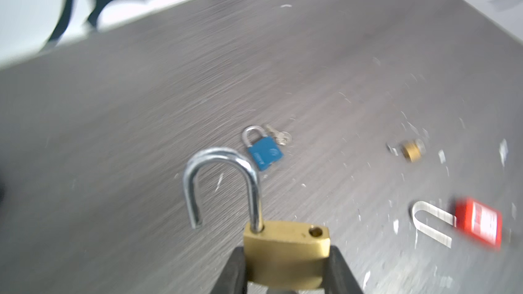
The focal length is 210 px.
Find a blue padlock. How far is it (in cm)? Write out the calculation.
Location: (265, 152)
Endpoints: (249, 152), (272, 138)
Size in pixels = sqrt((272 - 249)**2 + (152 - 138)**2) = 27 px
Real size ~ 3.7 cm
Distance = focal length * real size / size in pixels = 210 * 3.7 / 27 = 28.8 cm
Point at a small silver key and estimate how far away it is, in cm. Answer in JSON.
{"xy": [281, 137], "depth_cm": 30.9}
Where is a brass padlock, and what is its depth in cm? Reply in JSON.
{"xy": [286, 247], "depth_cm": 8.3}
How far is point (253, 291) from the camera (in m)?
0.233
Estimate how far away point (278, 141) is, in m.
0.307
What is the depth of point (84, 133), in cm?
28.7
